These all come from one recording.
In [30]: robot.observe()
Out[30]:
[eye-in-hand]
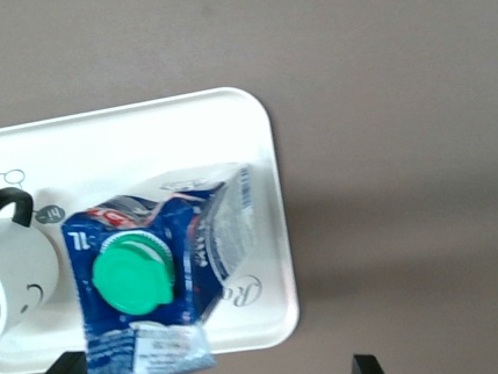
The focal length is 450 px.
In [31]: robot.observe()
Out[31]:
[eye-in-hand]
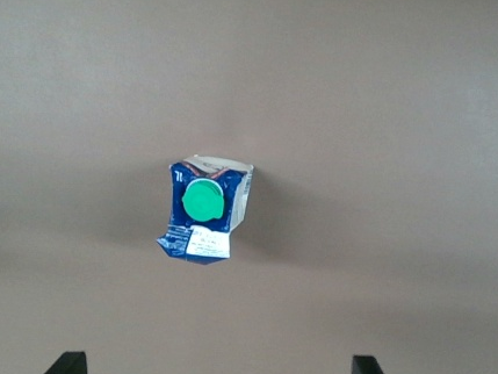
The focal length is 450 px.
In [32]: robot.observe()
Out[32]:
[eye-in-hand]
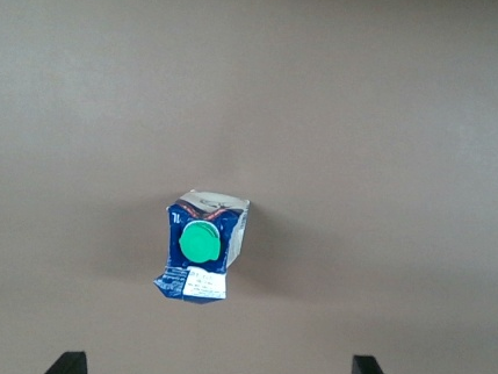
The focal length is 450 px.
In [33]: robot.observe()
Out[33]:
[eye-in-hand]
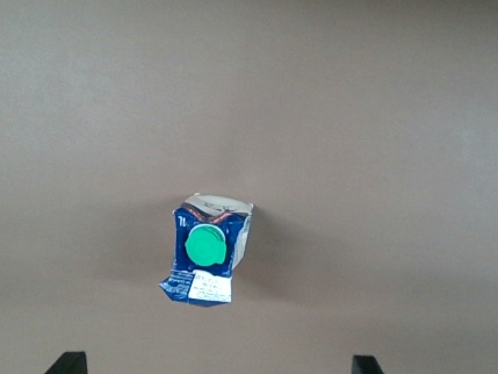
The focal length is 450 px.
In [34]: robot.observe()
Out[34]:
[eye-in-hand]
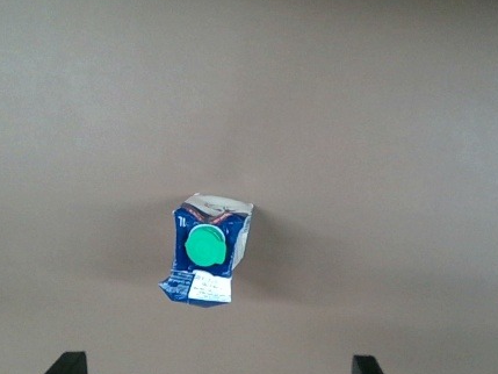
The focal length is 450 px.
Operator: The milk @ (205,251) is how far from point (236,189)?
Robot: 203 millimetres
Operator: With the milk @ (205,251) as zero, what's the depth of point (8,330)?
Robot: 219 millimetres
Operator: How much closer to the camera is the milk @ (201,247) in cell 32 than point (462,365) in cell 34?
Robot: 200 millimetres
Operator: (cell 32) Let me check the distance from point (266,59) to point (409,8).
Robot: 179 millimetres
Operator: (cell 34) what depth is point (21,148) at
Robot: 567 millimetres
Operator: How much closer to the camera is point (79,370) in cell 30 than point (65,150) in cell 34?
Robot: 422 millimetres
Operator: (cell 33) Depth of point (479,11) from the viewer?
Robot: 536 millimetres
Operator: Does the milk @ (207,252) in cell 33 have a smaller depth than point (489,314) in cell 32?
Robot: Yes
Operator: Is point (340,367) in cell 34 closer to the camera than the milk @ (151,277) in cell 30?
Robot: No
